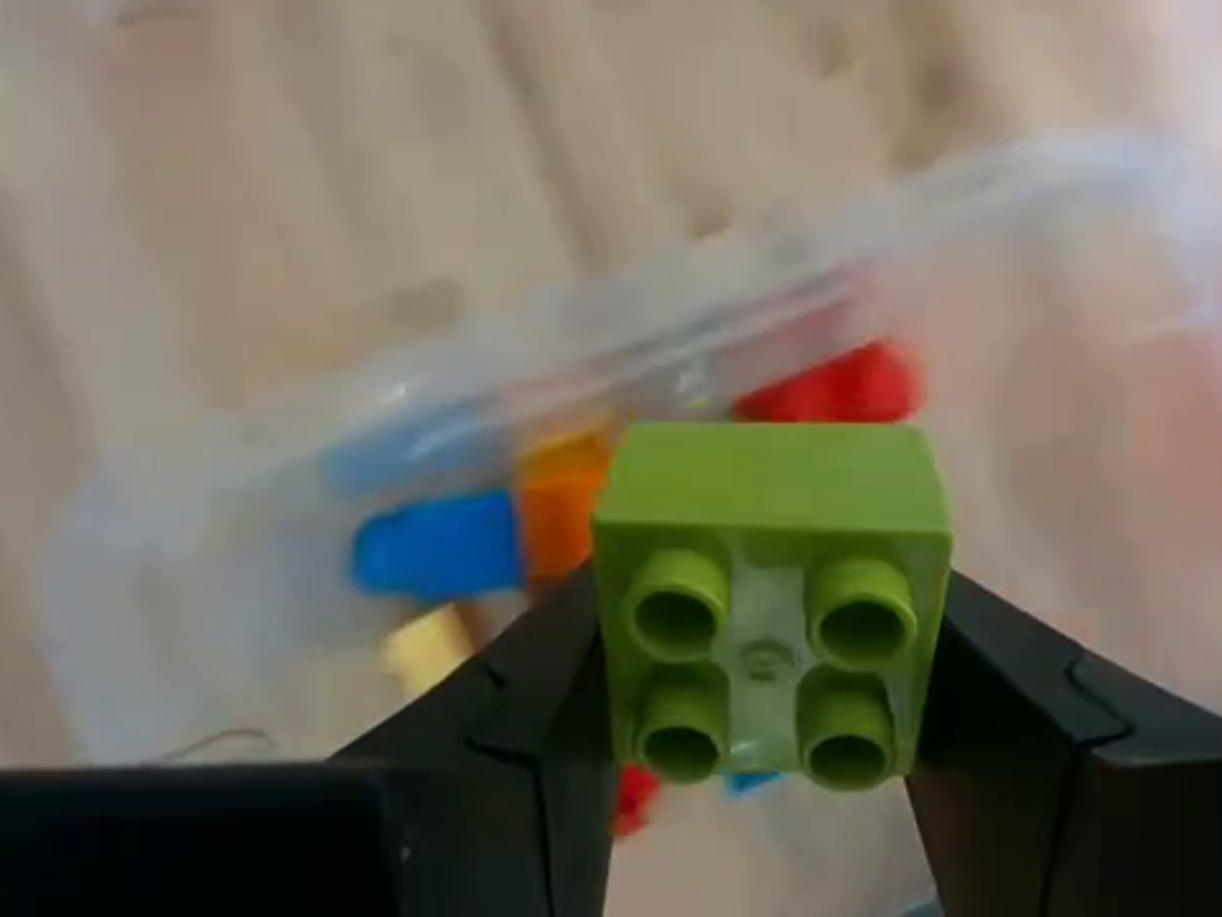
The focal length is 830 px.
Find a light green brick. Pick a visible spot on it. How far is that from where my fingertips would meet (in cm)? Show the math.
Where the fingertips would meet: at (767, 597), depth ≈ 10.9 cm
Light green brick: at (772, 531), depth ≈ 7.7 cm
Forward = object depth - fingertip depth = 7.7 - 10.9 = -3.2 cm
Right of the fingertips ≈ -0.3 cm
Down from the fingertips ≈ -1.2 cm
Straight-line distance = √(forward² + right² + down²) = √((-3.2)² + (-0.3)² + (-1.2)²) = 3.4 cm
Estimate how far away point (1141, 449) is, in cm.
35.3
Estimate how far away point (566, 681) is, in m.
0.070
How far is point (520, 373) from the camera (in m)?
0.311
